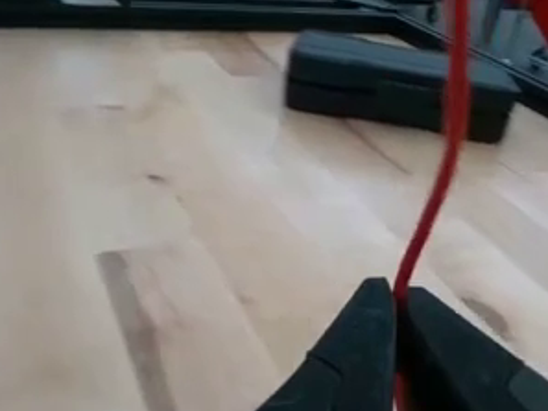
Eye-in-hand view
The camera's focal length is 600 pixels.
Where along the depth axis is the spot at pixel <375, 37>, counting from the camera? (Unit: metres) Answer: 0.620
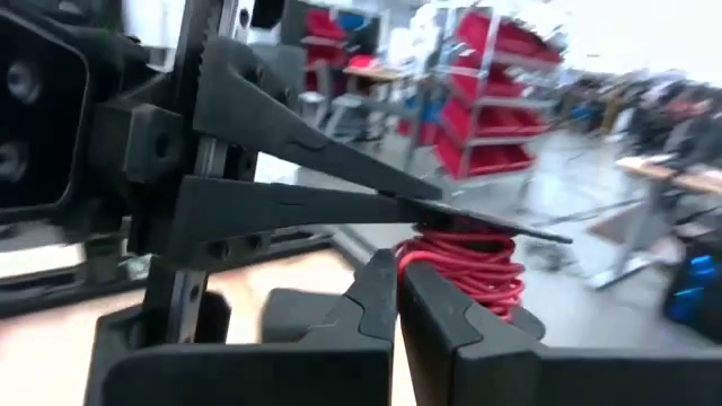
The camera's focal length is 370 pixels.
Where along the depth axis is the spot at pixel <89, 96>, counting from the camera? (Unit: metres) Answer: 0.101
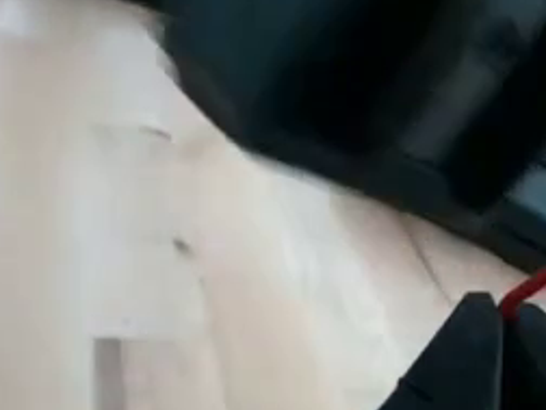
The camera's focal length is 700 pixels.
Where along the depth axis is the spot at pixel <475, 250>, counting from the camera? (Unit: metres) Answer: 0.420
